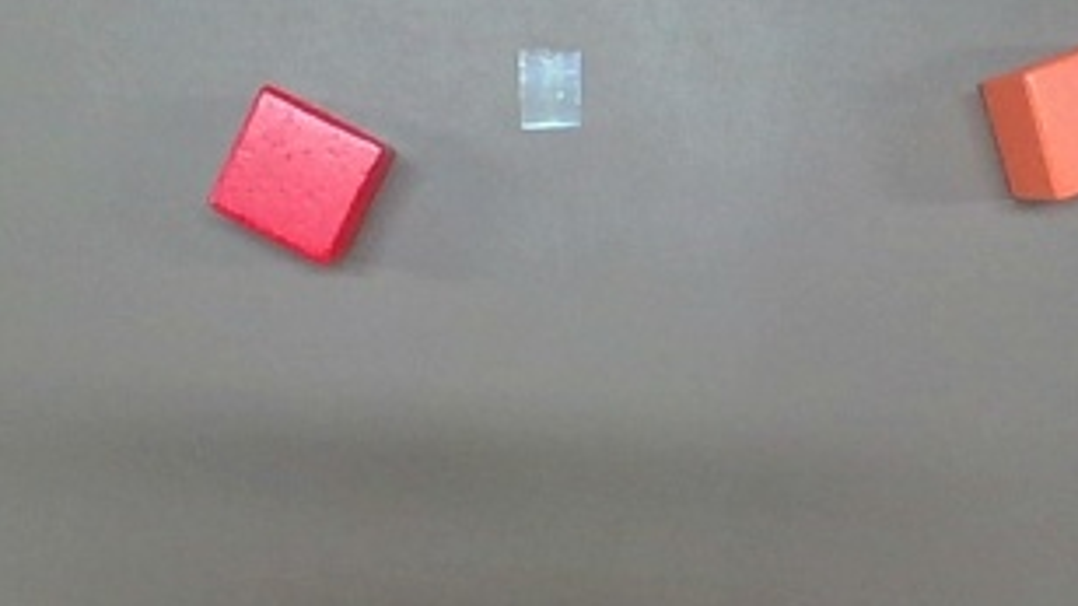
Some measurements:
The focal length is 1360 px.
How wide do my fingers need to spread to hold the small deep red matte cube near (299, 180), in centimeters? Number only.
5.1

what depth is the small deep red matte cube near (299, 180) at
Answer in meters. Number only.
0.494

